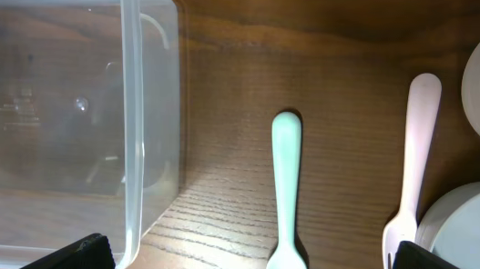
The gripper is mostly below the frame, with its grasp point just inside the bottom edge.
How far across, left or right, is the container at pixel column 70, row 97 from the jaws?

152 millimeters to the left

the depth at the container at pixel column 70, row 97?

around 249 millimeters

